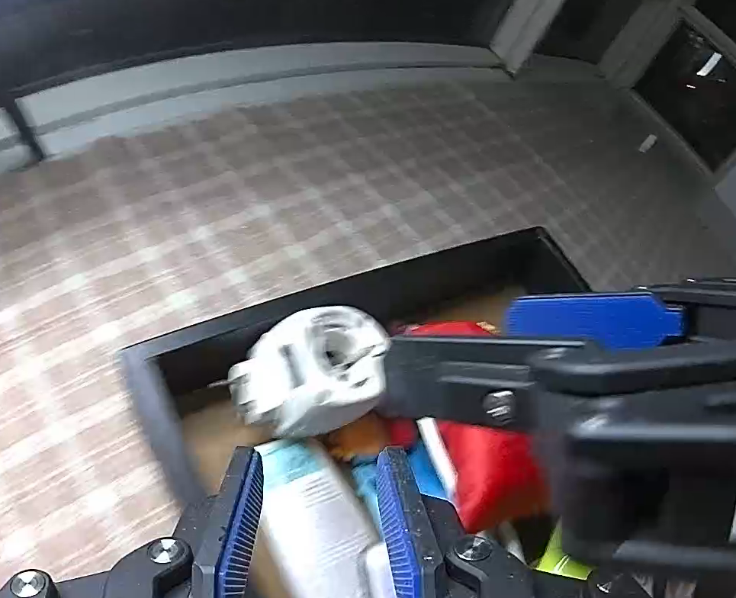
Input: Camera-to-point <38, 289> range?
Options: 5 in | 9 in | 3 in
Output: 9 in
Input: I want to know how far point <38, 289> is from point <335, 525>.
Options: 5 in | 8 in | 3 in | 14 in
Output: 8 in
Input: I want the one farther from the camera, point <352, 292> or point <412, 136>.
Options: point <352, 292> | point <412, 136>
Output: point <412, 136>
